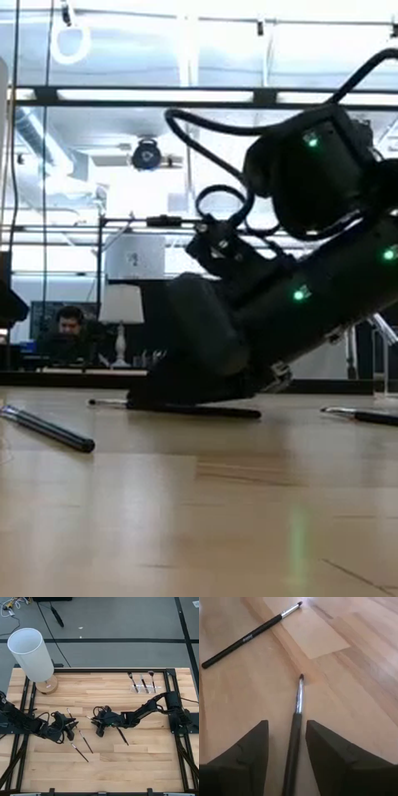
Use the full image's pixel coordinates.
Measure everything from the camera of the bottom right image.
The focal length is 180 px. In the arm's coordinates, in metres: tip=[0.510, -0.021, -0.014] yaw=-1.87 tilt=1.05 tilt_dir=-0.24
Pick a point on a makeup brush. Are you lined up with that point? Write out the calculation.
Makeup brush: pixel (294, 732)
Going straight down, the gripper lands at: (289, 727)
Offset right in the picture ≈ 0.002 m
Offset up in the picture ≈ -0.007 m
Picture right, in the arm's axes = (cos(yaw), sin(yaw)) = (cos(-1.87), sin(-1.87)) = (-0.295, -0.956)
Picture up, in the arm's axes = (-sin(yaw), cos(yaw)) = (0.956, -0.295)
Move = offset right × picture right + offset up × picture up = 0.002 × (-0.295, -0.956) + (-0.007) × (0.956, -0.295) = (-0.007, 0.000) m
New position = tip + move = (0.510, -0.021) + (-0.007, 0.000) = (0.503, -0.021) m
Length of the move = √((-0.007)² + 0.000²) = 0.007 m
Lined up (within 0.02 m)? 0.007 < 0.02, so yes
